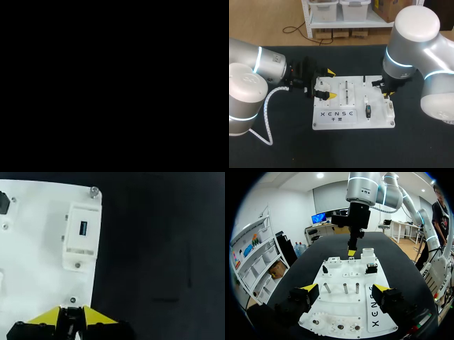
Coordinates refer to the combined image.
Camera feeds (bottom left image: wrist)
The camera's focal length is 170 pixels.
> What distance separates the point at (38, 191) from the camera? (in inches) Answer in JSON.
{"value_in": 6.1}
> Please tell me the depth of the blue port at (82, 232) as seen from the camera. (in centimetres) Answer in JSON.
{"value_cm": 13.6}
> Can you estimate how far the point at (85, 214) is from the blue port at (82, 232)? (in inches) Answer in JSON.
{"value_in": 0.7}
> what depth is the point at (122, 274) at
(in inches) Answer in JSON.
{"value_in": 6.6}
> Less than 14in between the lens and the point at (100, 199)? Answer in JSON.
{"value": true}
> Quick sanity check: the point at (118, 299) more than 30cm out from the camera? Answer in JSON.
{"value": false}
